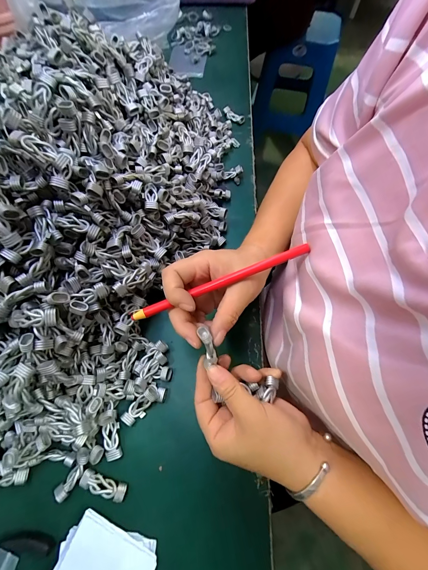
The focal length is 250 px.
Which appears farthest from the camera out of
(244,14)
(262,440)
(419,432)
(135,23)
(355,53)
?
(355,53)

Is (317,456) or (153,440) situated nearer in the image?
(317,456)

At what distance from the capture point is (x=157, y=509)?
244mm

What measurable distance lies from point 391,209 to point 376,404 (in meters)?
0.131

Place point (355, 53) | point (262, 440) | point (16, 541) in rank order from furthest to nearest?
point (355, 53) > point (16, 541) > point (262, 440)

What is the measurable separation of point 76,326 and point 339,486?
0.833 feet

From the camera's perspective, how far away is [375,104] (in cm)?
19.3

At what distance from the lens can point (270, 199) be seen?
1.034 feet

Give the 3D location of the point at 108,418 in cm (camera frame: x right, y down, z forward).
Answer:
(-10.7, 13.6, 25.6)

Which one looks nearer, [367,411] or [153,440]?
[367,411]

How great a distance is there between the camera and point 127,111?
1.003ft

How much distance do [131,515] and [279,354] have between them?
210mm

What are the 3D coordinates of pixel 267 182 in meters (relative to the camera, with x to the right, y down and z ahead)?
(0.276, -0.528, 1.301)

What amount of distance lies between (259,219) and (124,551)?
0.351 metres

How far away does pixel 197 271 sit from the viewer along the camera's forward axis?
22.4cm

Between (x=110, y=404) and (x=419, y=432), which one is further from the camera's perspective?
(x=110, y=404)

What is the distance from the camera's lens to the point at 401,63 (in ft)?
0.559

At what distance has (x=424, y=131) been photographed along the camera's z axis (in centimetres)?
15.5

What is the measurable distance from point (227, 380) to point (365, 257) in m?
0.150

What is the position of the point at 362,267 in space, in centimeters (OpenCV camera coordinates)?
(11.3, -1.3, 19.4)

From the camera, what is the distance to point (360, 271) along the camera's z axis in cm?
19.4

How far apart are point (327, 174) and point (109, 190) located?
20.9 centimetres

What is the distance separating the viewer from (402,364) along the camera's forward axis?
0.486ft
